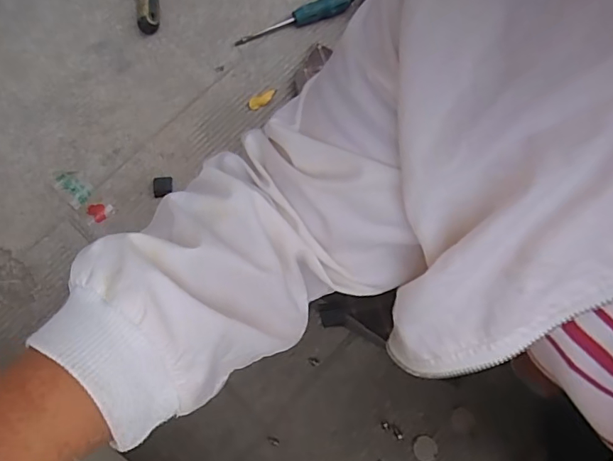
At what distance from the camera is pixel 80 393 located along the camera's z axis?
179mm

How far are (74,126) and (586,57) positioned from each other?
26.06 inches

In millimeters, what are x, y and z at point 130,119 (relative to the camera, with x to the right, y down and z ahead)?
(-264, -166, 677)

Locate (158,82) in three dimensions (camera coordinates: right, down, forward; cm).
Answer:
(-22.7, -22.6, 69.5)

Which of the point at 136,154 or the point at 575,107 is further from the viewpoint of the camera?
the point at 136,154

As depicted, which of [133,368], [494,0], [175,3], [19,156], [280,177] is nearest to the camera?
[494,0]

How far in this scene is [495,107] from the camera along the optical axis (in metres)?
0.19

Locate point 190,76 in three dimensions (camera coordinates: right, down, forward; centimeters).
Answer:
(-18.0, -23.6, 70.7)

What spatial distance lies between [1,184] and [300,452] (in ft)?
1.80

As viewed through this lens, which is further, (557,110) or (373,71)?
(373,71)

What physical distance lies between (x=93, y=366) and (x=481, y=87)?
184 millimetres

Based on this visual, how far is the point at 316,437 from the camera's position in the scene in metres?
0.64

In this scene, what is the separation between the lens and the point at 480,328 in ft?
0.87

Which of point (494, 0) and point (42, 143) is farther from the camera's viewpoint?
point (42, 143)

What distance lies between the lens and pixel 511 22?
175 mm

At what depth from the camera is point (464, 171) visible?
0.678 ft

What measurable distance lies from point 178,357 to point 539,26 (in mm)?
186

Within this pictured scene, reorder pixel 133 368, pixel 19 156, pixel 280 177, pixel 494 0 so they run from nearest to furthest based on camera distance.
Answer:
pixel 494 0 → pixel 133 368 → pixel 280 177 → pixel 19 156

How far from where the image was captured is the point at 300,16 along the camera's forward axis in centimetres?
74.7

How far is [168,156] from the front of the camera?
67.2 centimetres

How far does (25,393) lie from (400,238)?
192 mm

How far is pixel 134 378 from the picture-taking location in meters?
0.20

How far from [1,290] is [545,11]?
674 millimetres
